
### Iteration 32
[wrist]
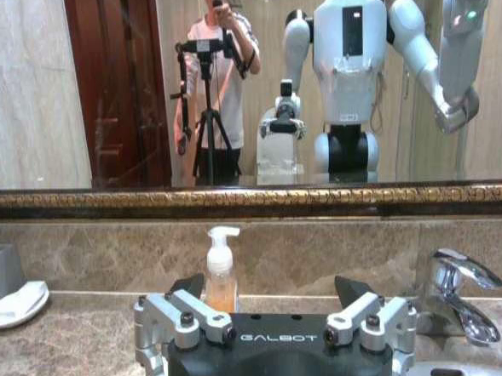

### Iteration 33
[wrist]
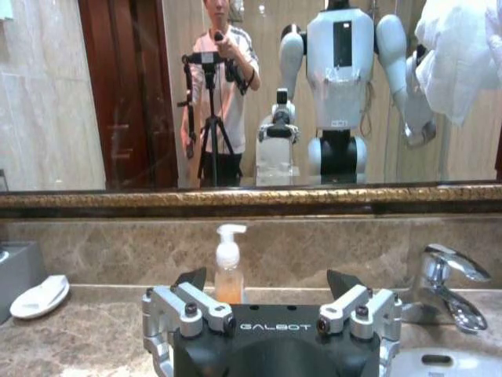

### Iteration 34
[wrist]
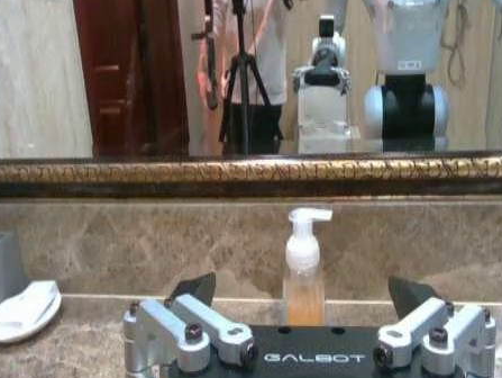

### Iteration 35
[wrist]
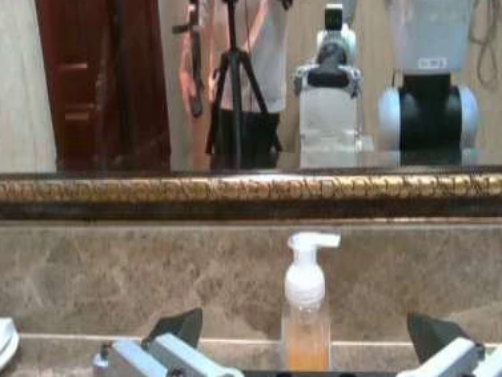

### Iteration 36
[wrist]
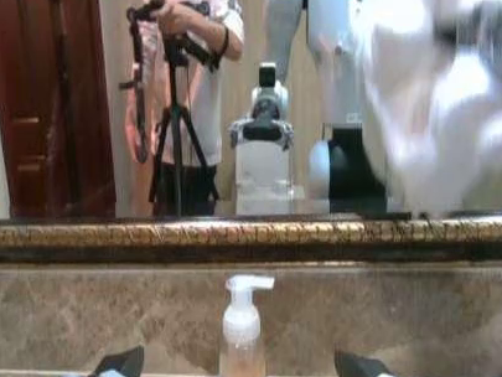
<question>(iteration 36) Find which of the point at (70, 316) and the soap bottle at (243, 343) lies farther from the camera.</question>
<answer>the point at (70, 316)</answer>
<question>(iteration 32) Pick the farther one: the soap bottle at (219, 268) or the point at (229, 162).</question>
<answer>the point at (229, 162)</answer>
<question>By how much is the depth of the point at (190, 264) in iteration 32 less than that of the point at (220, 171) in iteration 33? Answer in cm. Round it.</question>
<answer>118 cm</answer>
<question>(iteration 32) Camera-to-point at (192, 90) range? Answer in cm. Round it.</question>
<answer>approximately 162 cm</answer>
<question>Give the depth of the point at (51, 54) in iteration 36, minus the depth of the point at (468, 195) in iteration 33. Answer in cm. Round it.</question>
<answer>127 cm</answer>
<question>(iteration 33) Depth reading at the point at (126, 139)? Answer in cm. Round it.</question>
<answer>approximately 186 cm</answer>
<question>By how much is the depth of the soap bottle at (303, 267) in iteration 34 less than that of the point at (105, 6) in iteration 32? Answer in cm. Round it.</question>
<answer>130 cm</answer>
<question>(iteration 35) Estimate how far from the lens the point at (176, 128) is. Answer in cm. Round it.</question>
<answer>approximately 194 cm</answer>
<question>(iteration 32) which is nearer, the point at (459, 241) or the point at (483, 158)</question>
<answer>the point at (459, 241)</answer>
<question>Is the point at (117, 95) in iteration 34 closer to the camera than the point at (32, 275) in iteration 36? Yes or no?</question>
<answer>no</answer>
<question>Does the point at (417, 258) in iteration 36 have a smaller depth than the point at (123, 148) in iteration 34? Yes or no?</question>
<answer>yes</answer>
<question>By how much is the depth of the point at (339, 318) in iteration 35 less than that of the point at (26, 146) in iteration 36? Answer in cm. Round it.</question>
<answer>123 cm</answer>
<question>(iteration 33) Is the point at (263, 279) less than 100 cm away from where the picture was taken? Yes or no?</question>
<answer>yes</answer>
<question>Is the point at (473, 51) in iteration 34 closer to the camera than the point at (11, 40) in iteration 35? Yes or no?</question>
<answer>no</answer>
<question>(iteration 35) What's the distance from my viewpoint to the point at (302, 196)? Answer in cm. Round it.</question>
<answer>approximately 52 cm</answer>
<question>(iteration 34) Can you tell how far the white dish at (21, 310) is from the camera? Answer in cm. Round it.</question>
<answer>approximately 56 cm</answer>
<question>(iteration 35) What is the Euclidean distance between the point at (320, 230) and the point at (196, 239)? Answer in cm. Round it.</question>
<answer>approximately 16 cm</answer>
